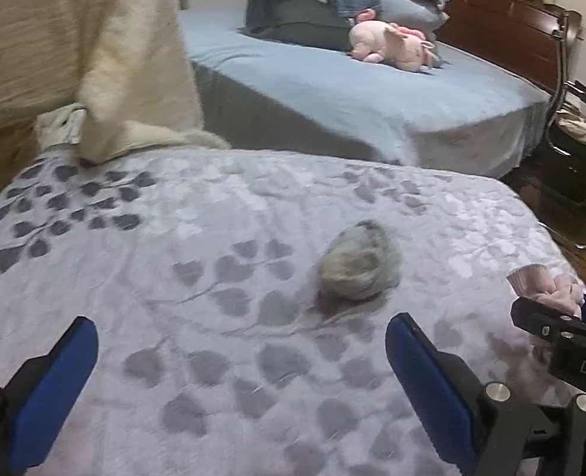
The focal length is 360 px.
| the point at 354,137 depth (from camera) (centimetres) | 60.7 |
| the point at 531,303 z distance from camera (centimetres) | 18.3 |
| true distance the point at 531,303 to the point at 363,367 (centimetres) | 11.1 |
